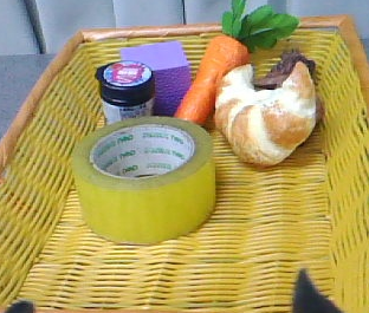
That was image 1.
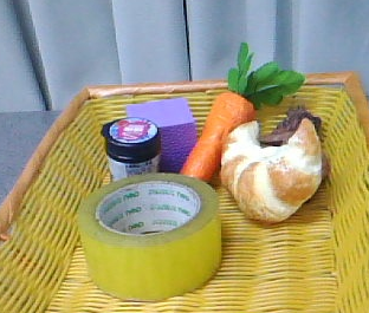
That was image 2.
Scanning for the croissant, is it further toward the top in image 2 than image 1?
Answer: No
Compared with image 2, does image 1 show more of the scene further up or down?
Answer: Down
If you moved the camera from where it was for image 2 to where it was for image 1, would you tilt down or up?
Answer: Down
